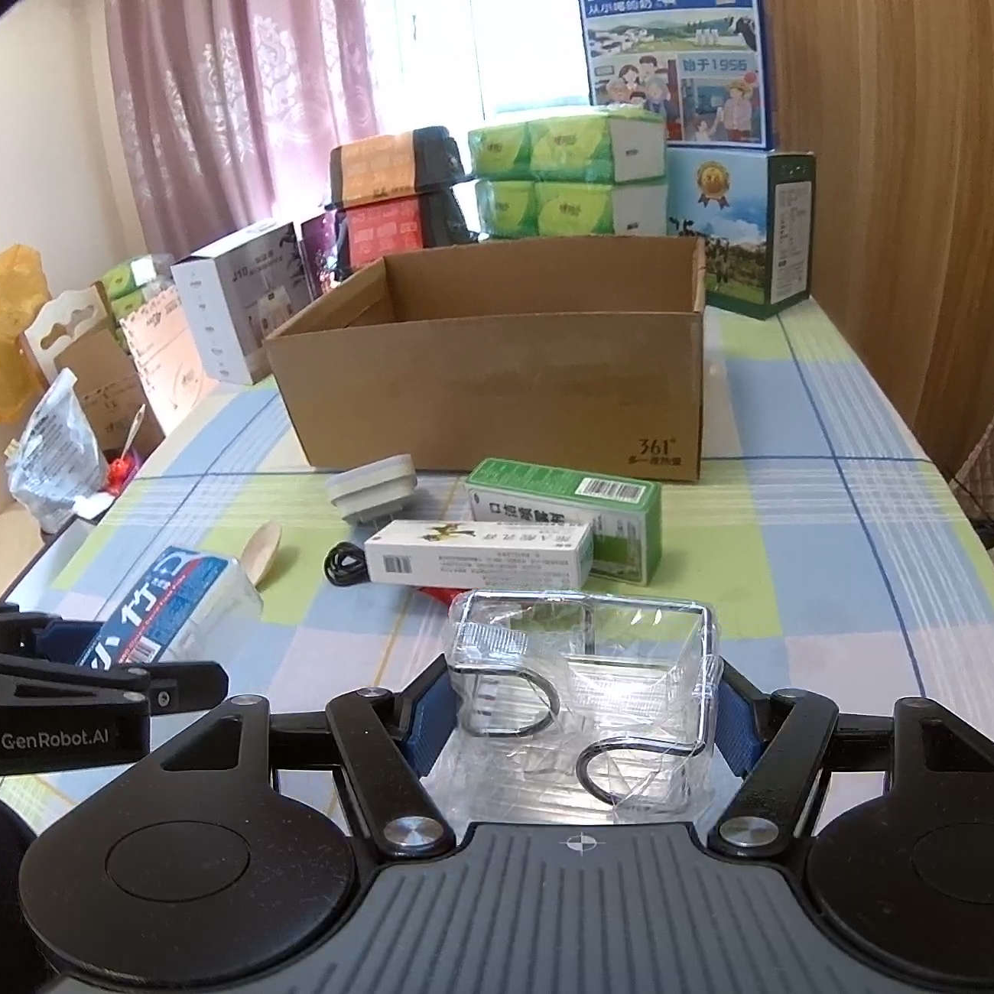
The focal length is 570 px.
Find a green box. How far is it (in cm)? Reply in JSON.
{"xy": [622, 508], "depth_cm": 30.9}
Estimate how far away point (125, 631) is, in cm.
16.9
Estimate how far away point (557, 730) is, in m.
0.12
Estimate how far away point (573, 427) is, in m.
0.39
